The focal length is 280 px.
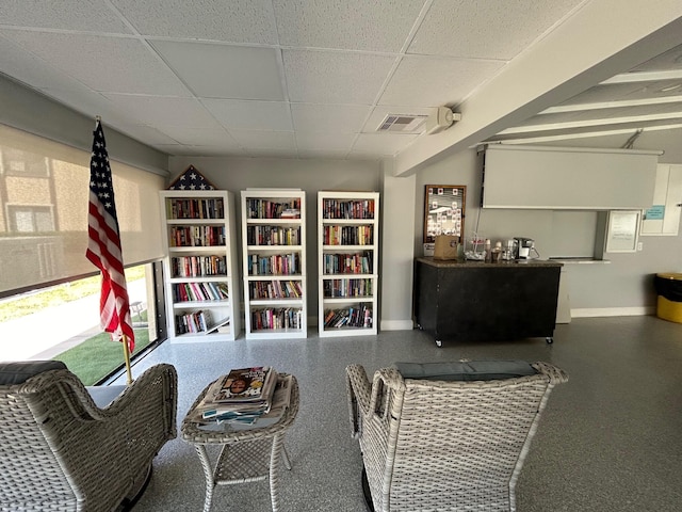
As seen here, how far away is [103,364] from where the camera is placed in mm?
3053

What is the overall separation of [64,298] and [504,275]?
4508 mm

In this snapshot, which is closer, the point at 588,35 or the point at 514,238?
the point at 588,35

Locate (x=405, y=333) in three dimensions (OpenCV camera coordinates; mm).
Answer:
(880, 1055, 3820)

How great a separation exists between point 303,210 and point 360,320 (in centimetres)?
168

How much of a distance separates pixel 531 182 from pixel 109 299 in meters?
4.78

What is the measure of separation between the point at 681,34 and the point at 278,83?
1.80 m

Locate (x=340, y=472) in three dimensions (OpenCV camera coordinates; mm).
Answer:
(-3, 1286, 1668)

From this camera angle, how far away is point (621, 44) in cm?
102

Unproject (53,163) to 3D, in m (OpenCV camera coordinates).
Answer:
(-2.08, -0.67, 2.03)

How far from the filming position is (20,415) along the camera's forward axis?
3.15 ft

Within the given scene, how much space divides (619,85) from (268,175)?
357 centimetres

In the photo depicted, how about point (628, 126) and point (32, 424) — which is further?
point (628, 126)

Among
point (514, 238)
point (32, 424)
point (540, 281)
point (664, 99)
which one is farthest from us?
point (514, 238)

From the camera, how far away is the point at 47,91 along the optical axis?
1.87m

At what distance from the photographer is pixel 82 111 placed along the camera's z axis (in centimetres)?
218

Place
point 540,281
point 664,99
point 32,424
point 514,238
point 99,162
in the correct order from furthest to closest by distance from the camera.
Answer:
point 514,238 > point 540,281 > point 664,99 > point 99,162 > point 32,424

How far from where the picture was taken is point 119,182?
279 cm

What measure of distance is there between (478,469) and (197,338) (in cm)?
334

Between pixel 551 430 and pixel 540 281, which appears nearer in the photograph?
pixel 551 430

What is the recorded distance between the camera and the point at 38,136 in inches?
74.9

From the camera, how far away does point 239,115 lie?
2305mm

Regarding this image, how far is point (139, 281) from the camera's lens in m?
3.50
